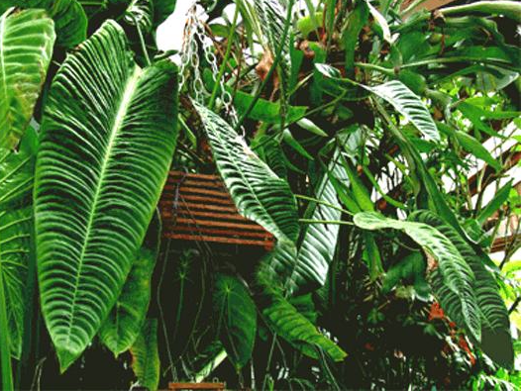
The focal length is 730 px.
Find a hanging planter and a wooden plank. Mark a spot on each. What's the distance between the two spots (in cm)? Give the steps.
Hanging planter: at (206, 213), depth ≈ 168.3 cm
Wooden plank: at (222, 240), depth ≈ 167.8 cm
Gap in the image plane ≈ 7.1 cm
Depth gap = 168.3 - 167.8 = 0.5 cm
Total distance = sqrt(gap in the image plane^2 + depth gap^2) = sqrt(7.1^2 + 0.5^2) = 7.1 cm
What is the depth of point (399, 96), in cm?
163.3
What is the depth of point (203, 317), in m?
1.905
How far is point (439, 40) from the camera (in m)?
2.195
